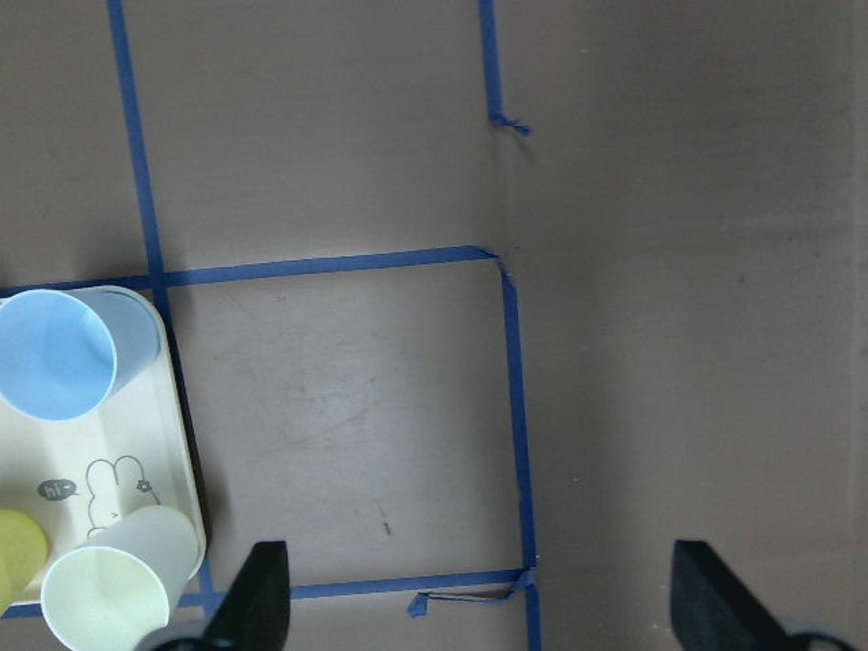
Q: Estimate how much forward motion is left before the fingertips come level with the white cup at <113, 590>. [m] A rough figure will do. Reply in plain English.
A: To be level with the white cup at <113, 590>, the gripper must still advance 0.26m.
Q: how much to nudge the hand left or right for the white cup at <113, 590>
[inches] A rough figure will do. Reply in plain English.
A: The arm's lateral step to align the jaws with the white cup at <113, 590> is 9in to the left.
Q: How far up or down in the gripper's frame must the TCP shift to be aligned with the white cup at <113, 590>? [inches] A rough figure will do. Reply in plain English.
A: The gripper's vertical error to the white cup at <113, 590>, expressed in its own frame, is 6in down.
